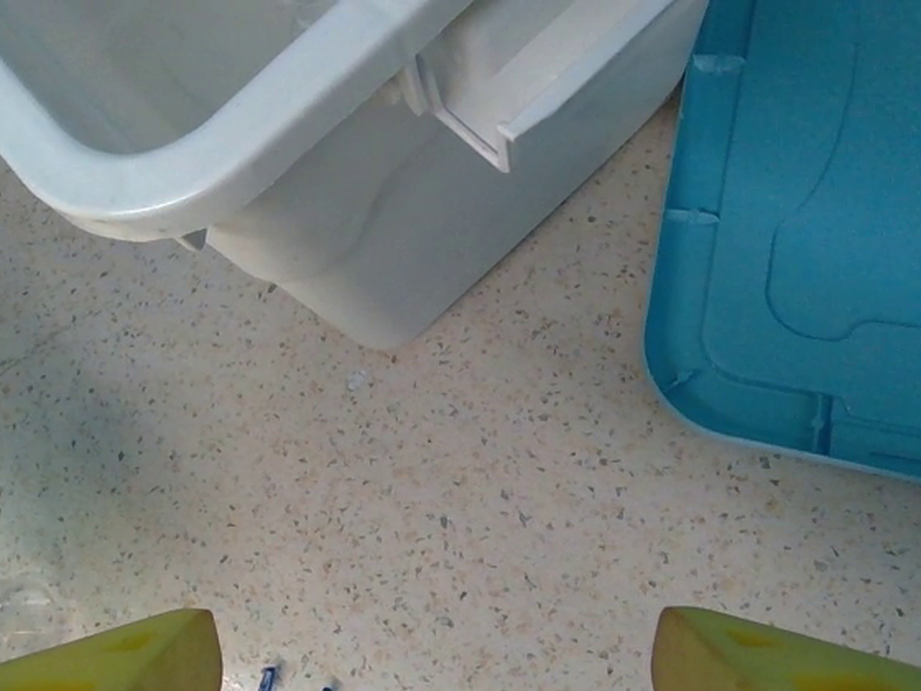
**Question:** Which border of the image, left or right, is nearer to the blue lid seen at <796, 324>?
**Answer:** right

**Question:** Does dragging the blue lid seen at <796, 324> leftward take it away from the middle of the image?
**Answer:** no

